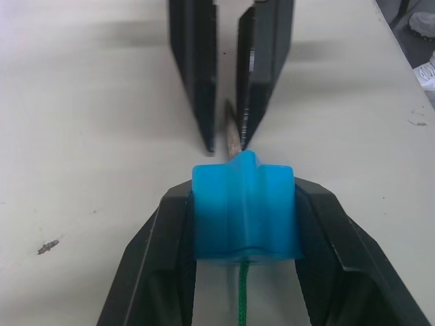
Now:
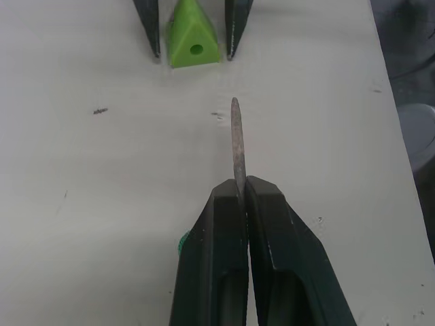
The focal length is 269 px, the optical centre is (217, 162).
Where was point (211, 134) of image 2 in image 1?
hidden
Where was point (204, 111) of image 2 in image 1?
hidden
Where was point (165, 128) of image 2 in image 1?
hidden
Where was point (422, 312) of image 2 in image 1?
out of view
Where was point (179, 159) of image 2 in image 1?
hidden
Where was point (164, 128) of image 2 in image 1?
hidden
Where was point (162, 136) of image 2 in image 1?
hidden
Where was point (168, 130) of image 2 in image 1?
hidden
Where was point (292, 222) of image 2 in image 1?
on the gripper
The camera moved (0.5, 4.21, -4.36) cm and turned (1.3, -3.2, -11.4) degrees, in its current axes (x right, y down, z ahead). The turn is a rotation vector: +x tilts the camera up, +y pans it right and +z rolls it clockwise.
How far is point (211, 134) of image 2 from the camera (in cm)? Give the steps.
Match in image 1: hidden, so can't triangulate
Depth by eye ≈ 13.6 cm
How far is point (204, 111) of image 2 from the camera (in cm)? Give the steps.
Match in image 1: hidden, so can't triangulate
Depth by eye ≈ 14.3 cm
